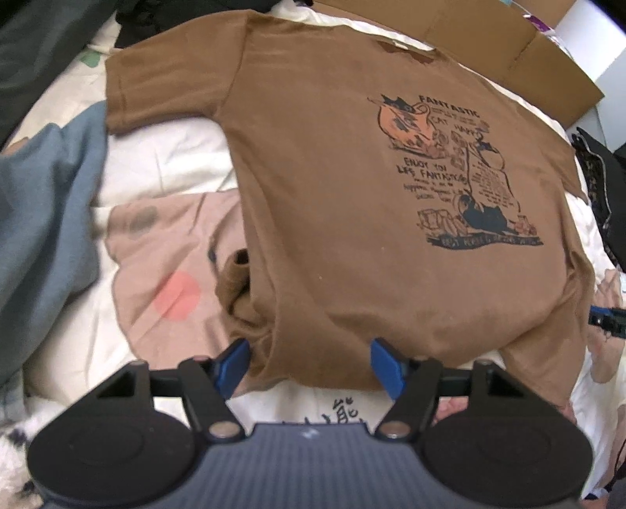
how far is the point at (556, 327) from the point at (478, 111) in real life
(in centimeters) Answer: 34 centimeters
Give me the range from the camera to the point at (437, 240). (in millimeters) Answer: 238 millimeters
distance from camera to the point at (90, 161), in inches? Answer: 7 inches
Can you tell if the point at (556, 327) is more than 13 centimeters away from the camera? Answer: yes
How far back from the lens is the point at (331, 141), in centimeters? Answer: 25 centimeters
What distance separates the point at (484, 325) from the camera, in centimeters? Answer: 21 centimeters
